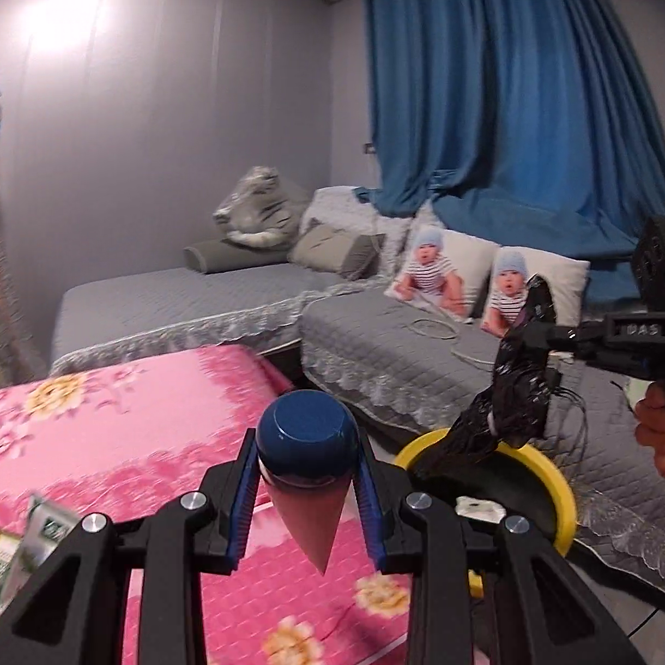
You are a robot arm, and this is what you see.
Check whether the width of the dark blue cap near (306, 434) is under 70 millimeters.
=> yes
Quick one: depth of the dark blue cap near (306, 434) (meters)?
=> approximately 0.098 meters
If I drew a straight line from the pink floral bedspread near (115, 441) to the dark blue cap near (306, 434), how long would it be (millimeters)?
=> approximately 396 millimeters
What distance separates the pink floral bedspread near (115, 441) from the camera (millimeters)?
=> approximately 383 millimeters
